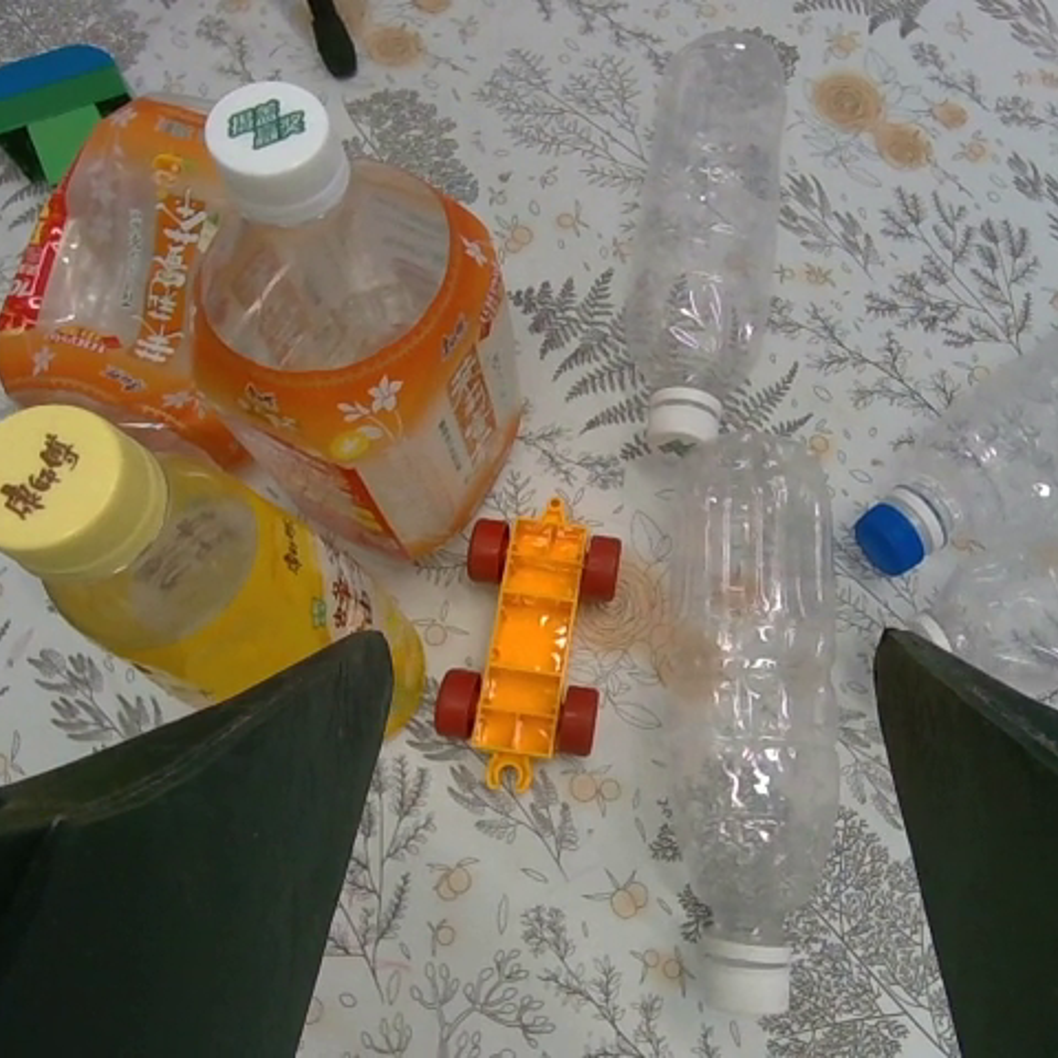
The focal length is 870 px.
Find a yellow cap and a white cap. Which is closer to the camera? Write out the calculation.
Yellow cap: pixel (62, 494), depth ≈ 15.4 cm
White cap: pixel (283, 166), depth ≈ 20.0 cm
Comparison: 15.4 < 20.0
Answer: yellow cap
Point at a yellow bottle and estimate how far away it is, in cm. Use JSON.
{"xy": [157, 552], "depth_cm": 17.1}
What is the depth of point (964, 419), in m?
0.407
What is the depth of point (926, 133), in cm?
47.3
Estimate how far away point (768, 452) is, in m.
0.344
